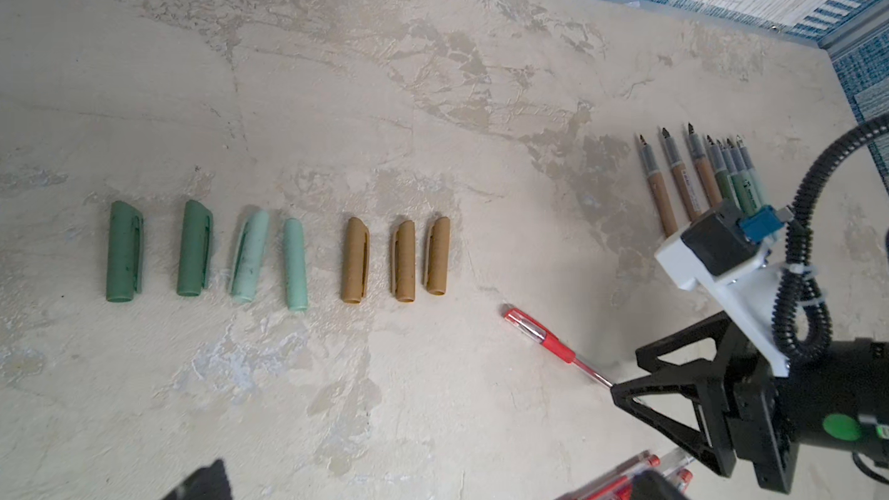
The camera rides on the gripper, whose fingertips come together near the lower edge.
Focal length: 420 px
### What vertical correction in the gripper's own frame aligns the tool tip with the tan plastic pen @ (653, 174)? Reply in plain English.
The TCP, moving up or down in the tool frame to center on the tan plastic pen @ (653, 174), needs to go 3.8 cm down.

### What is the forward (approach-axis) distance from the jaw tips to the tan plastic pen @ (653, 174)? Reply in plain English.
Ignoring sideways offset, the tan plastic pen @ (653, 174) is ahead of the fingertips along the gripper's axis by 36.0 cm.

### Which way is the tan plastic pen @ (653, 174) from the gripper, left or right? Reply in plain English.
To bring the tool in line with the tan plastic pen @ (653, 174), nudge it right.

